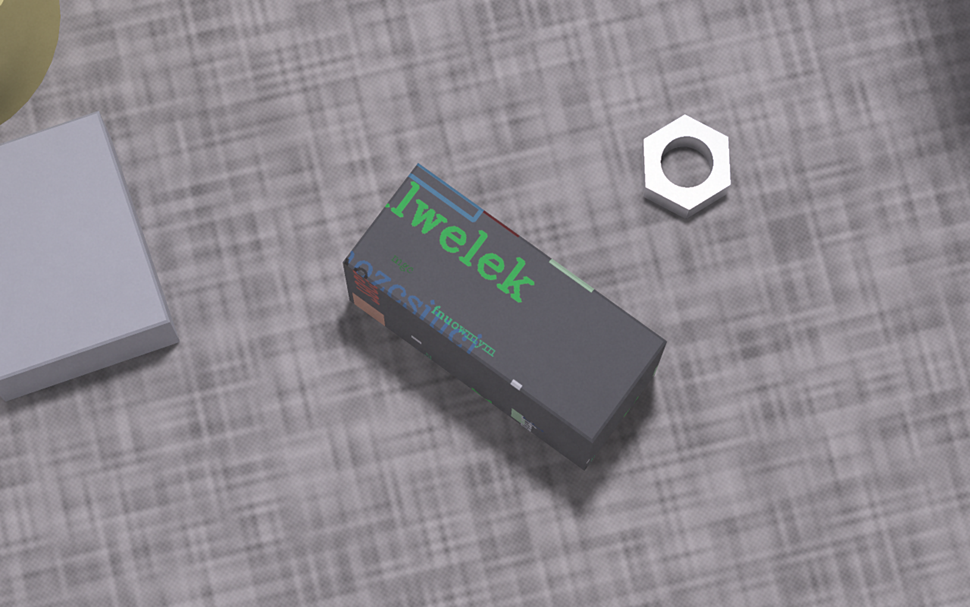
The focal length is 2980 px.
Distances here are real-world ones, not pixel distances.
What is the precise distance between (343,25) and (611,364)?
153 millimetres

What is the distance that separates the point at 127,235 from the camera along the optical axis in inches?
34.76

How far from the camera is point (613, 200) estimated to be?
3.021 ft

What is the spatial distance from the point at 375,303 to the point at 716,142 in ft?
0.384

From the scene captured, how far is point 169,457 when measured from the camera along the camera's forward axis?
2.966 feet

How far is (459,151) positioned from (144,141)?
0.098 metres

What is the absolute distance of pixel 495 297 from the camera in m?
0.856

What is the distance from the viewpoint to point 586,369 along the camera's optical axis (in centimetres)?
85.2

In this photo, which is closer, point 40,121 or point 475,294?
point 475,294

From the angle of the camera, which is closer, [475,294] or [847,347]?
[475,294]

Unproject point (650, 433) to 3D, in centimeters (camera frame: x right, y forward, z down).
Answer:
(5.0, 90.7, 3.9)

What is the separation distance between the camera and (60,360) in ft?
2.881

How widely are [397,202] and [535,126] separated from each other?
0.264 ft

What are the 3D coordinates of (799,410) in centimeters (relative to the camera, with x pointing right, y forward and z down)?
(9.6, 90.9, 3.3)

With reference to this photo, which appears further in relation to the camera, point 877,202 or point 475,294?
point 877,202

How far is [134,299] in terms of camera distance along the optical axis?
2.885 feet

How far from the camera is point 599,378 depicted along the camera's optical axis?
33.53 inches
